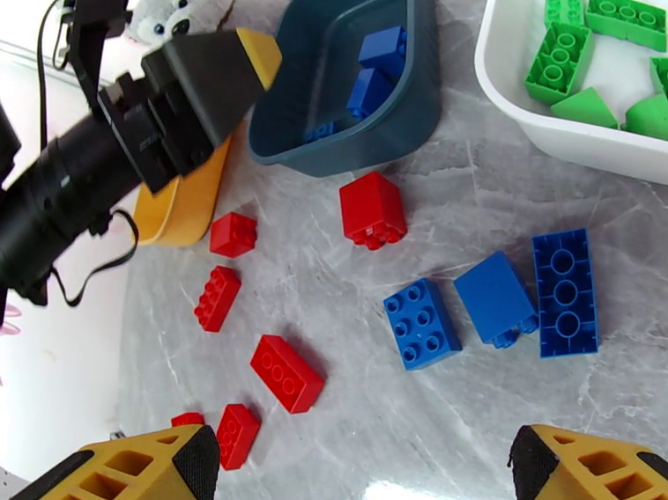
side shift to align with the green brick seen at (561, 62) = 13.1 cm right
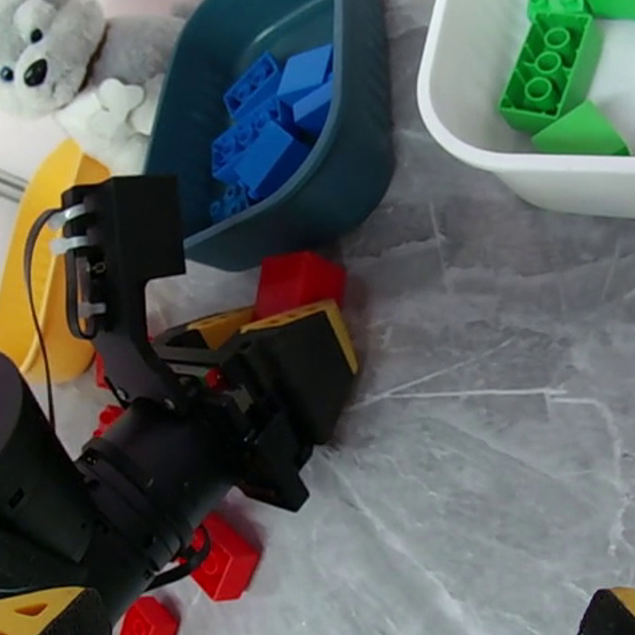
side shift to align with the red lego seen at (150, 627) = 12.1 cm left
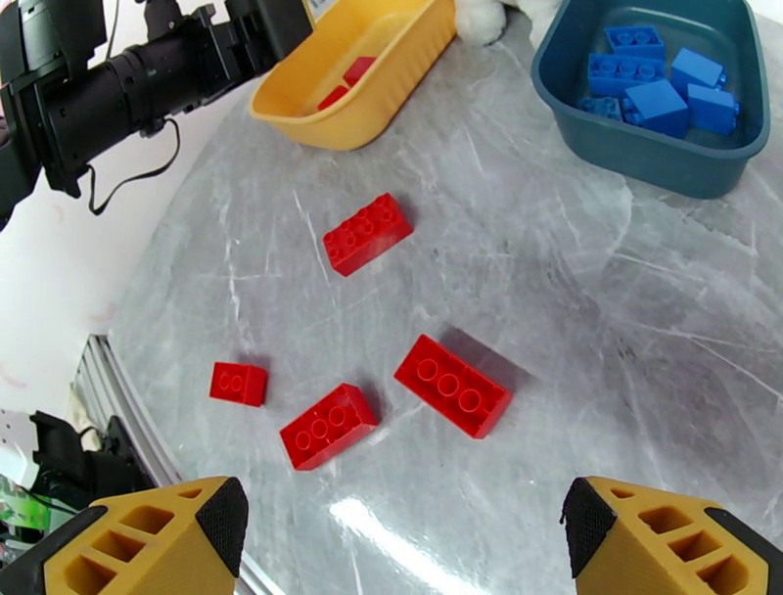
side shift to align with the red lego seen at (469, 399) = 3.5 cm right
